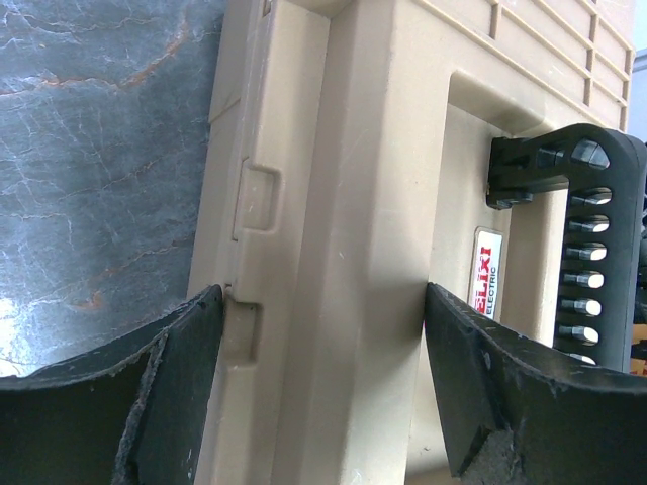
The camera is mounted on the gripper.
Q1. From the camera, how far is the spot at pixel <248, 47>?
A1. Depth: 6.1 in.

Q2. Distance of the spot at pixel <66, 279> from the lens?
A2. Maybe 10.4 in.

Q3. how far is the spot at pixel <290, 395> from the spot at pixel <529, 292> in real life
A3. Looks like 5.1 in.

